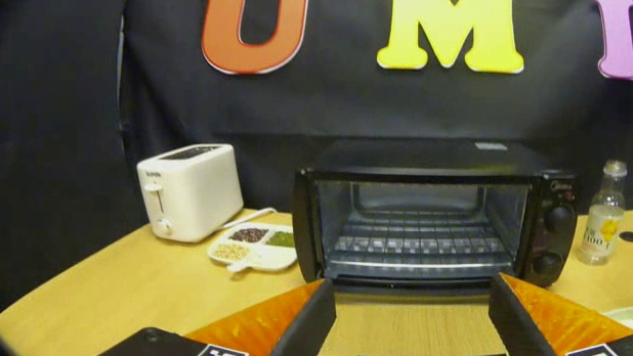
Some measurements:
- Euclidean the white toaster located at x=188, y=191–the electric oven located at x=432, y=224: 400 mm
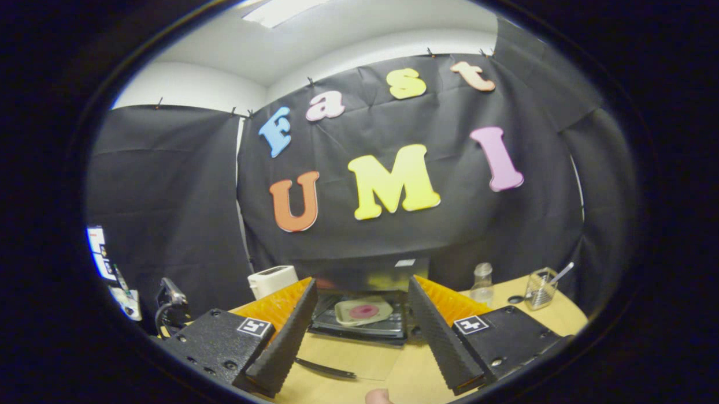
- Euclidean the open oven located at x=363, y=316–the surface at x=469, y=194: 572 mm
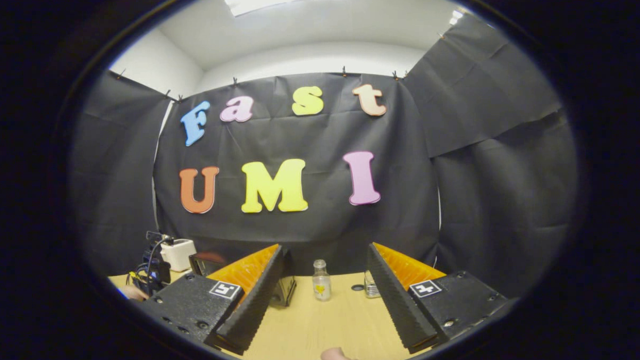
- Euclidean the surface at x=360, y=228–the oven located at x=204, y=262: 696 mm
